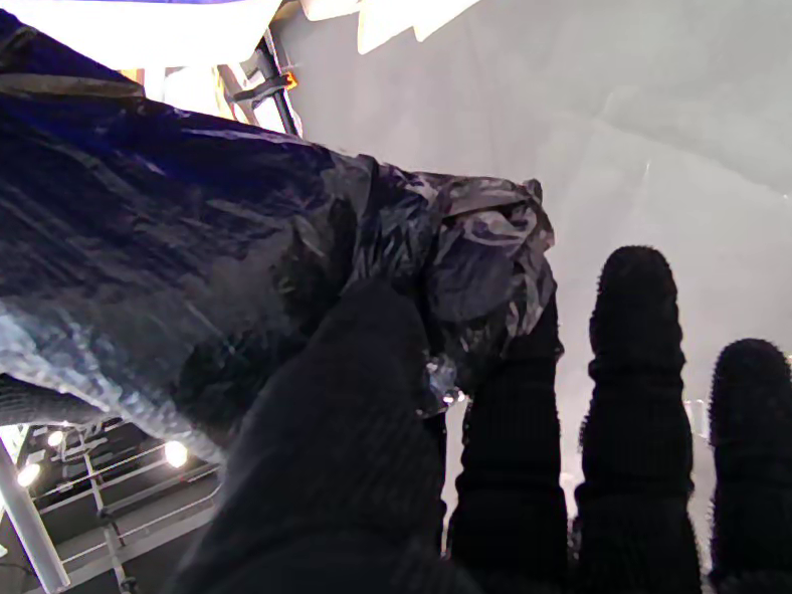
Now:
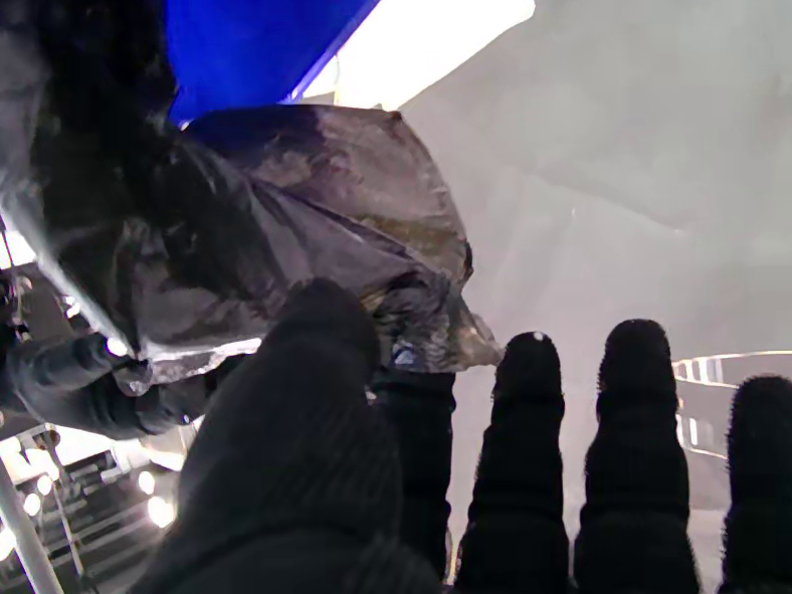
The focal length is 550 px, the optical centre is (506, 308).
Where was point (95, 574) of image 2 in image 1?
[114, 510]
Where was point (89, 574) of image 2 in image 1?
[109, 510]
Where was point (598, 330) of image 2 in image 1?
hidden
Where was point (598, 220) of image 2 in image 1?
[679, 179]
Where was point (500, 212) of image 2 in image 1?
[552, 164]
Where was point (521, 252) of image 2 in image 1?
[575, 214]
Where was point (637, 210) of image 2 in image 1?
[733, 168]
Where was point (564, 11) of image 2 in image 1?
out of view
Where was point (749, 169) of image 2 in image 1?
out of view
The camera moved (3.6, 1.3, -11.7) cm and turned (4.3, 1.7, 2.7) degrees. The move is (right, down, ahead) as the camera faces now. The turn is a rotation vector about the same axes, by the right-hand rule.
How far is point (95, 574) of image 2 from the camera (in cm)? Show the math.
In image 1: (114, 510)
Lens distortion: small
Corrected for the turn = (114, 510) rotated by (-4.3, -1.7, -2.7) degrees = (87, 583)
Parallax in y = 583 − 574 = 9 px, too small to triangulate
Depth by eye ≈ 466.9 cm
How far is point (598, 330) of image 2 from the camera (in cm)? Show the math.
In image 1: hidden, so can't triangulate
Depth by eye ≈ 71.7 cm
